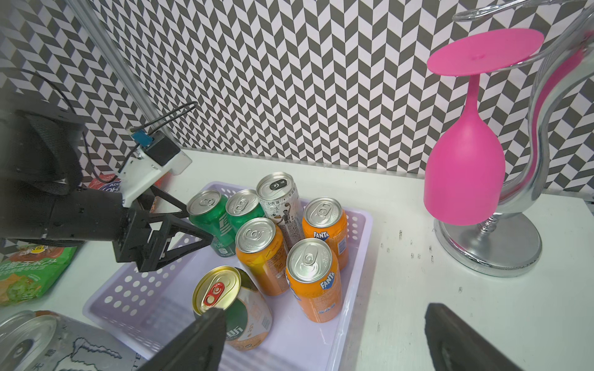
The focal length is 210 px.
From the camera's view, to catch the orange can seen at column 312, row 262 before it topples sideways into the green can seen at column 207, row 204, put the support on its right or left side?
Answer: left
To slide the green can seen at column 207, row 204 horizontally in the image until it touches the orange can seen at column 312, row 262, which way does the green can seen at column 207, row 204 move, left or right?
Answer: right
